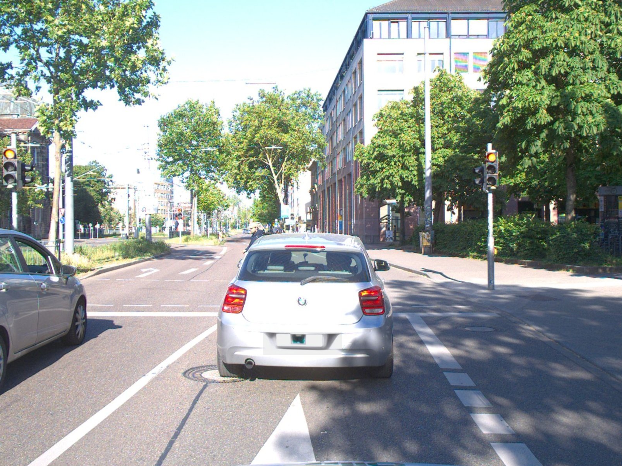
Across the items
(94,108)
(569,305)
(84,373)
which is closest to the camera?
(84,373)

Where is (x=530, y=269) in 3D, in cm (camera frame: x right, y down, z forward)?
(720, 115, 2046)

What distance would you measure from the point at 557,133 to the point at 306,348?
17.4 metres

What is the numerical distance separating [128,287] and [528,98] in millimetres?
13747

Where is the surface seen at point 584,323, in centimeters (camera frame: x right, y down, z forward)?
(431, 135, 981)

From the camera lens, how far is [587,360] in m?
7.22

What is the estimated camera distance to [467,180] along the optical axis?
3687 cm

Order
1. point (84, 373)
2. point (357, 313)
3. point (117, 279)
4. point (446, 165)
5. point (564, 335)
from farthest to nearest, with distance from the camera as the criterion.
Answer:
point (446, 165) > point (117, 279) > point (564, 335) > point (84, 373) > point (357, 313)

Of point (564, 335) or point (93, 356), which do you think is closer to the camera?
point (93, 356)

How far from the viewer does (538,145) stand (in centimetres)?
2161

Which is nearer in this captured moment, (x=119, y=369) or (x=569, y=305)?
(x=119, y=369)

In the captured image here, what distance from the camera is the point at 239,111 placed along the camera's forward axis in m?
79.6

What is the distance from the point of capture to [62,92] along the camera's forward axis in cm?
2064

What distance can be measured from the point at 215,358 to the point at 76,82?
1451 centimetres

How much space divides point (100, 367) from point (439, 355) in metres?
3.82

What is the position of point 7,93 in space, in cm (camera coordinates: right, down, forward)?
(-1099, -483, 2290)

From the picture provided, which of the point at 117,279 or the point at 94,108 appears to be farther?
the point at 94,108

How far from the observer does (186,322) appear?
991 cm

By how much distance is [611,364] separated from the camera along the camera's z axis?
6.89 metres

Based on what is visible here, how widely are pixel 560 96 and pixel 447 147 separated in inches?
722

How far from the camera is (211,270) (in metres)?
22.6

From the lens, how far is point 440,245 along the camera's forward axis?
3402 centimetres

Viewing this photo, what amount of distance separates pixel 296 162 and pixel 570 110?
5848 cm
